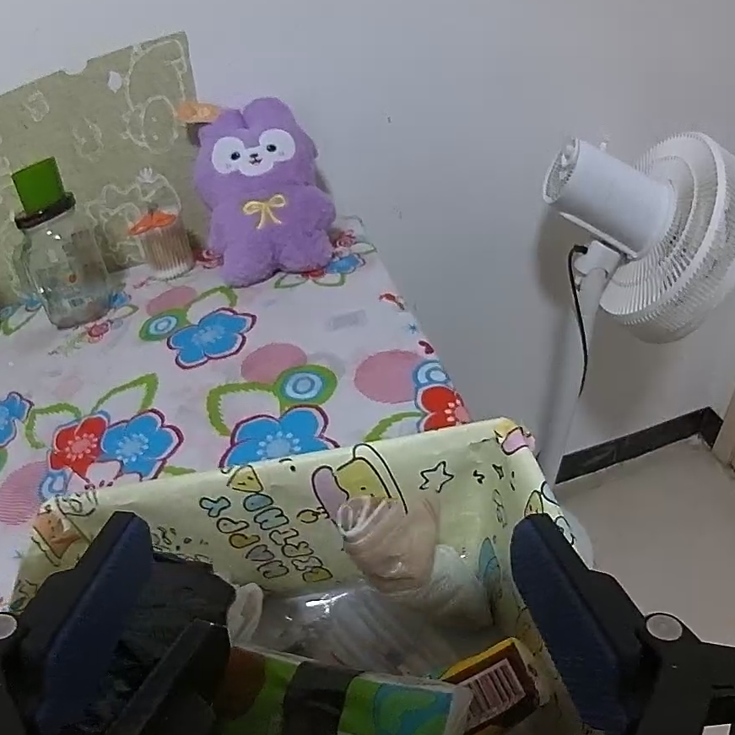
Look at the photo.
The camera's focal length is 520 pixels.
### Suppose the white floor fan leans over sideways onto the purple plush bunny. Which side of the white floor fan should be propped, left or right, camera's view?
left

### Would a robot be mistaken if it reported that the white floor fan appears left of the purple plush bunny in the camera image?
yes

